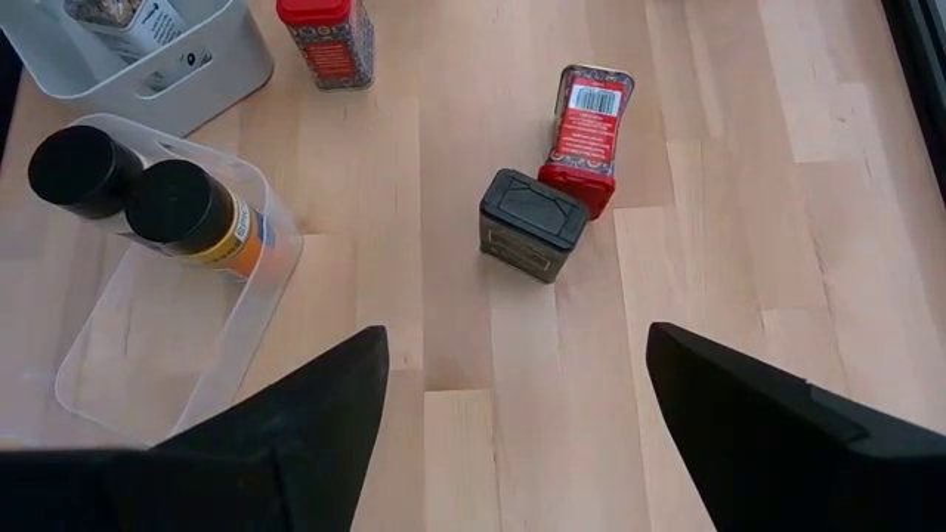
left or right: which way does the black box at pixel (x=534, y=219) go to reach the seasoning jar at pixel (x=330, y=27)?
left
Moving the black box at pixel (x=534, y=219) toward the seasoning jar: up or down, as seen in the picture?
up
